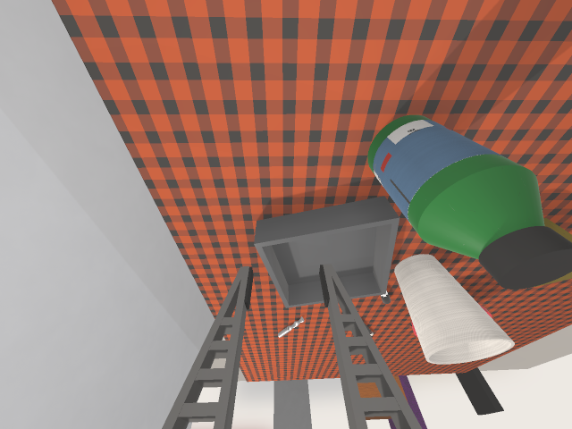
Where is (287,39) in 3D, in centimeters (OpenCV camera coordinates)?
(0.1, -11.7, 13.6)

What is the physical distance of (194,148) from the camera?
0.595 ft

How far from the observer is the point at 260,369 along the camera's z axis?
2.143ft

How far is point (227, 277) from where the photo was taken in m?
0.313

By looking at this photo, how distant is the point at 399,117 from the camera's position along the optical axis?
17.0cm

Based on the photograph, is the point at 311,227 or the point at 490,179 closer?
the point at 490,179

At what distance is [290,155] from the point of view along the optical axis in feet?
0.619

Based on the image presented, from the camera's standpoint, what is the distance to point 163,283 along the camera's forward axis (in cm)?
52.8

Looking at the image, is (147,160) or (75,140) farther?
(75,140)

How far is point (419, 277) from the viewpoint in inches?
10.53

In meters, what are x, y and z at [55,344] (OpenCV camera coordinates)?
(-0.311, 0.176, 0.275)

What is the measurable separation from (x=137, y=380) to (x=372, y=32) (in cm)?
66.5

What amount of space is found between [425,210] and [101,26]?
22.9 centimetres

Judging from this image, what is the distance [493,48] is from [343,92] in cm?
10.5

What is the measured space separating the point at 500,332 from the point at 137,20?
39.8 cm

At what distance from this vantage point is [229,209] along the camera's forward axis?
0.746 feet

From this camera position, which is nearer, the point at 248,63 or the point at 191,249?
the point at 248,63
